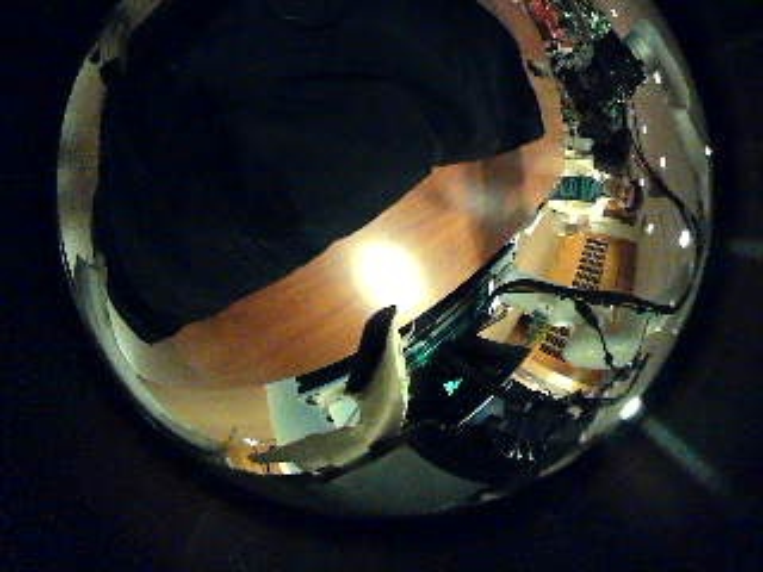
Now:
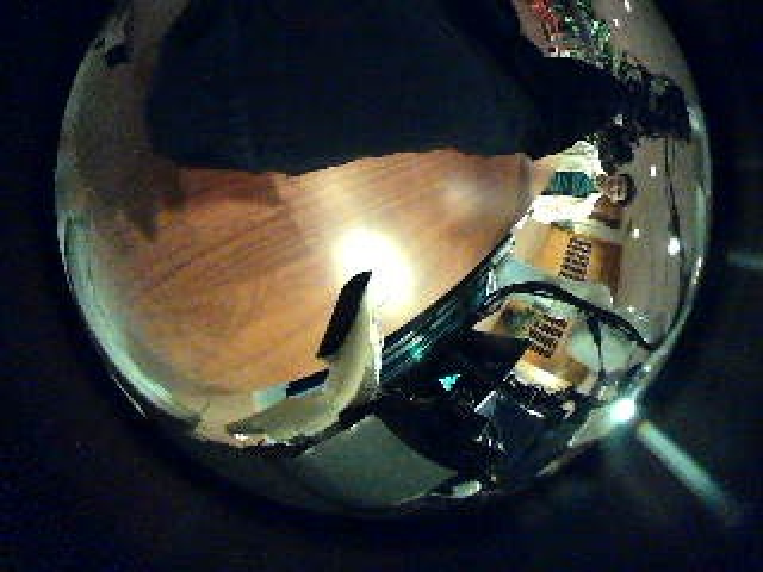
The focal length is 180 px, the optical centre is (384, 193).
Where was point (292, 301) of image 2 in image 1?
[303, 307]
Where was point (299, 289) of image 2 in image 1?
[308, 299]
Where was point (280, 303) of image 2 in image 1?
[295, 309]
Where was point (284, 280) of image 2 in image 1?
[298, 292]
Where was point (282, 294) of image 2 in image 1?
[296, 302]
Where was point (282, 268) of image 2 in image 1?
[296, 284]
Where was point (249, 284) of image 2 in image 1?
[273, 296]
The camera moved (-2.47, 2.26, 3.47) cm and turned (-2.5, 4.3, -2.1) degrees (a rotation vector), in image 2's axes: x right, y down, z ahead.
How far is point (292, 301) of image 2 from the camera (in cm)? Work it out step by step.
Same point in image 1: (303, 307)
Lens distortion: too large to triangulate
Depth by eye ≈ 8.9 cm
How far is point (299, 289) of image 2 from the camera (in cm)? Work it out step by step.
Same point in image 1: (308, 299)
Lens distortion: too large to triangulate
Depth by eye ≈ 9.1 cm
